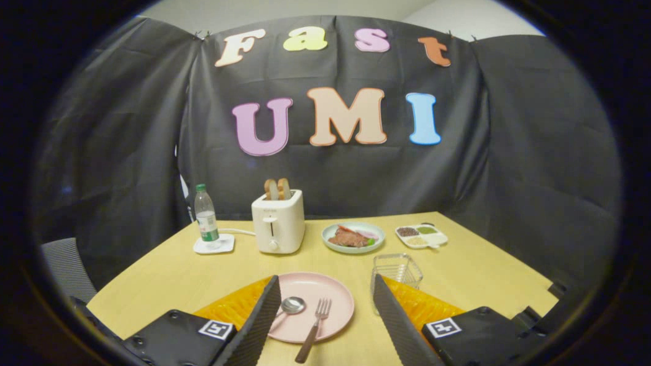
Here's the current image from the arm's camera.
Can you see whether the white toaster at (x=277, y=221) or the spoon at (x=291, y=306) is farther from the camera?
the white toaster

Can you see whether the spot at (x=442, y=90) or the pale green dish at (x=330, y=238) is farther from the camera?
the spot at (x=442, y=90)

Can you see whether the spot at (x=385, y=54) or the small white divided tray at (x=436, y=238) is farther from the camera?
the spot at (x=385, y=54)

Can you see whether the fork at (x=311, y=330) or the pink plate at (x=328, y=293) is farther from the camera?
the pink plate

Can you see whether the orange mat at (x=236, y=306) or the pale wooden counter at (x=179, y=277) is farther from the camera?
the pale wooden counter

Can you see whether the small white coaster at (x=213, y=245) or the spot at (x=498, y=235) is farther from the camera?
the spot at (x=498, y=235)

